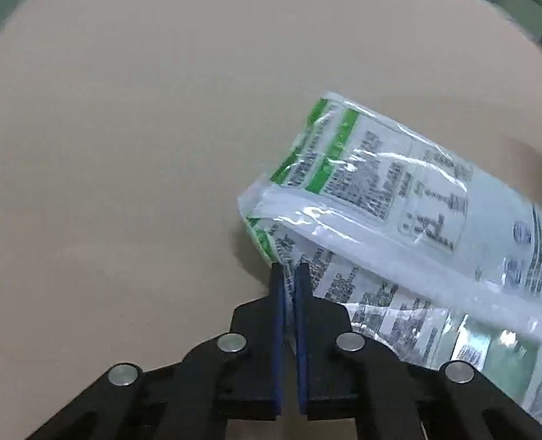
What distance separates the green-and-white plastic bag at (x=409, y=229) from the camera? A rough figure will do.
5in
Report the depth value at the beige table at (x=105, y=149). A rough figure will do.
6in
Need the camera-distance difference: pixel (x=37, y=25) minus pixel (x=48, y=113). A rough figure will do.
2in
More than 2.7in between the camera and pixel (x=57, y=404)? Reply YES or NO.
YES
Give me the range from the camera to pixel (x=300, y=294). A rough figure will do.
4in
